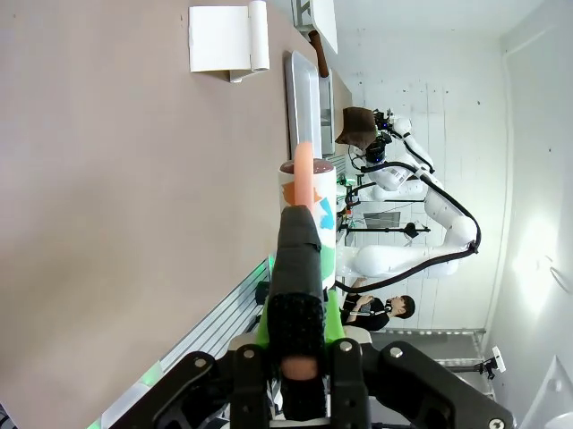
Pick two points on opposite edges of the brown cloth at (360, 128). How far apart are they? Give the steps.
True size ≈ 11.4 cm
Opposite edges: (344, 124), (376, 132)
Size in the image = √((376 − 344)² + (132 − 124)²) = 33 px
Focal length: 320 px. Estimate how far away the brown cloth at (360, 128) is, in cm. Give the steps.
Distance = focal length × true size ÷ size in the image = 320 × 11.4 ÷ 33 = 110.5 cm
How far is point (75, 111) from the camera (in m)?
0.228
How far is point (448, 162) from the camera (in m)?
3.528
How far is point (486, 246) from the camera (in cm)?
357.6
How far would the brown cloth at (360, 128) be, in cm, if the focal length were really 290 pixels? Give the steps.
Distance = focal length × true size ÷ size in the image = 290 × 11.4 ÷ 33 = 100.2 cm
